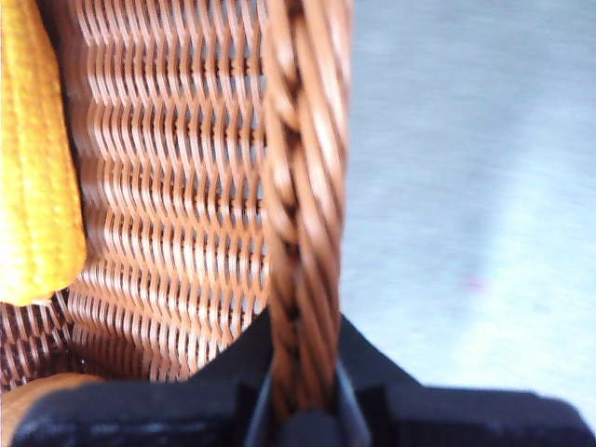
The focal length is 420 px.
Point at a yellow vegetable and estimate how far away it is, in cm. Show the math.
Pixel: (42, 237)
Opposite edges: (42, 26), (42, 299)
Apparent span = 299 - 26 = 273 px
Real span: about 12.5 cm
Depth = focal length * real span / apparent span = 420 * 12.5 / 273 = 19.2 cm
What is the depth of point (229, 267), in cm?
17.8
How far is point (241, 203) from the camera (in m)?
0.170
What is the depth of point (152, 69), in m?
0.176
